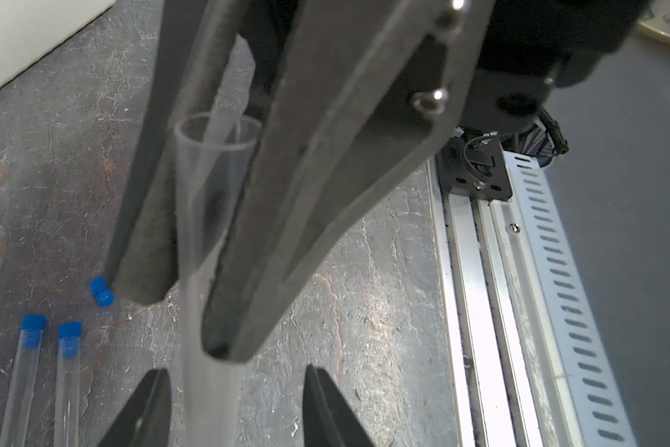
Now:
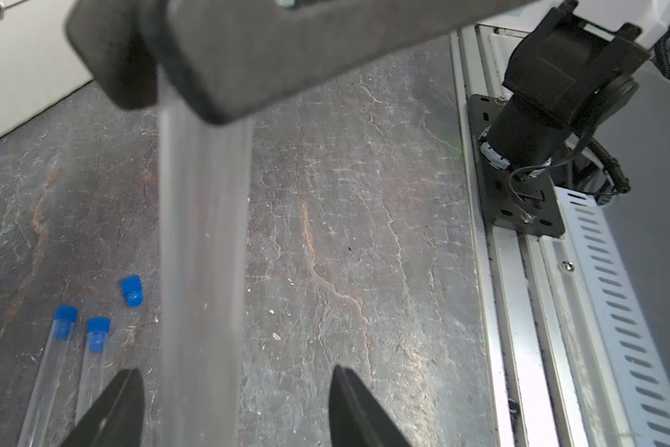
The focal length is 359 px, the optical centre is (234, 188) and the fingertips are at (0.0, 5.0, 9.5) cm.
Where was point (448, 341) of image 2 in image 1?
[410, 309]
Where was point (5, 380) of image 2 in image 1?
out of view
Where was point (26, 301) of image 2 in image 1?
out of view
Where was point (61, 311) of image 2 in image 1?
[28, 319]
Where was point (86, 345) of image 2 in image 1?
[59, 351]
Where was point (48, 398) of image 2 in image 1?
[24, 409]
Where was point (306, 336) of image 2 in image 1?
[280, 318]
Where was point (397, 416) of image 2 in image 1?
[366, 385]
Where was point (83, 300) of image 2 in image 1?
[50, 305]
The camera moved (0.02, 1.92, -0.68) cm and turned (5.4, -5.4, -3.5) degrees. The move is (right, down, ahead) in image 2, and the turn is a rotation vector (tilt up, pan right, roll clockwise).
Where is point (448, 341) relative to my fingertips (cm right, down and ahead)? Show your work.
In image 1: (410, 309)
Lens distortion: small
Without the rotation = (410, 309) rotated by (-5.4, 5.4, 3.5) degrees = (453, 369)
Parallax in y = 369 - 341 = 28 px
Pixels from centre = 369 - 188 = 181 px
Depth = (focal length · move down - pixels from centre · move ahead) / parallax = (359 · 1.92 - 181 · (-0.68)) / 28 = (689.28 - (-123.08)) / 28 = 812.36 / 28 = 29.0 cm
Right of the camera ≈ 17.3 cm
Down from the camera ≈ 11.6 cm
From the fingertips = (right, down, depth) - fingertips = (17.3, 11.6, 29.0) - (0.0, 5.0, 9.5) = (17.3, 6.6, 19.5) cm
Between the fingers? no
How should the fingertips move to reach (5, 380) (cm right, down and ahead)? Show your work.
In image 1: out of view, so can't triangulate
Depth by eye ≈ 26.1 cm
Right of the camera ≈ -16.7 cm
Down from the camera ≈ 13.2 cm
From the fingertips = (right, down, depth) - fingertips = (-16.7, 13.2, 26.1) - (0.0, 5.0, 9.5) = (-16.7, 8.2, 16.6) cm
Between the fingers? no
